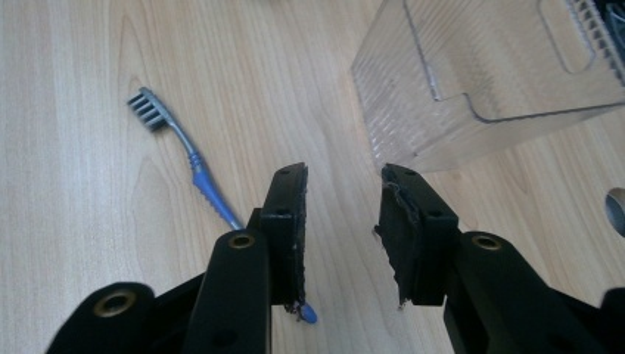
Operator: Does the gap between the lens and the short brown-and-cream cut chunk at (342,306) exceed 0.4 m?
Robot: I can't see the short brown-and-cream cut chunk here.
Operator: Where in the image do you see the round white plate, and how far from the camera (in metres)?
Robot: I can't tell, because I don't see any round white plate.
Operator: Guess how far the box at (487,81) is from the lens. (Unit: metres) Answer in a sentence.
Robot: In this image, the depth of the box at (487,81) is roughly 0.244 m.
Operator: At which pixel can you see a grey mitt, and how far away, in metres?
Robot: I'd need a view that shows the grey mitt, and this one doesn't.
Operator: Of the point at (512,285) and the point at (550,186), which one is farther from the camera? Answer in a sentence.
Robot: Comparing the point at (550,186) with the point at (512,285), the object at greater depth is the point at (550,186).
